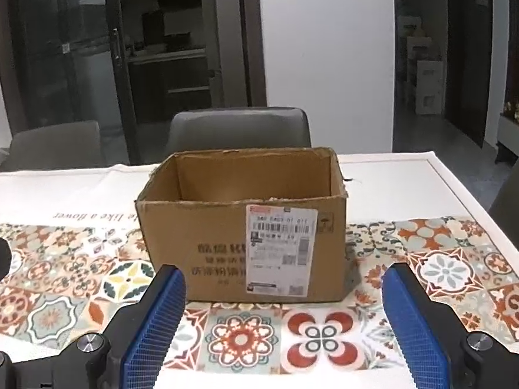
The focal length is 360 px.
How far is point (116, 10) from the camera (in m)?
1.530
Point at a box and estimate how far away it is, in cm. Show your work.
Pixel: (253, 225)
Opposite edges: (141, 228), (345, 224)
Span in pixels = √((345 − 141)² + (228 − 224)²) = 204 px
Real span ≈ 22.5 cm
Depth = focal length × real span / span in pixels = 360 × 22.5 / 204 = 39.7 cm
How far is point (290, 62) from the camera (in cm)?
153.7
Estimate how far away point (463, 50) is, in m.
2.919
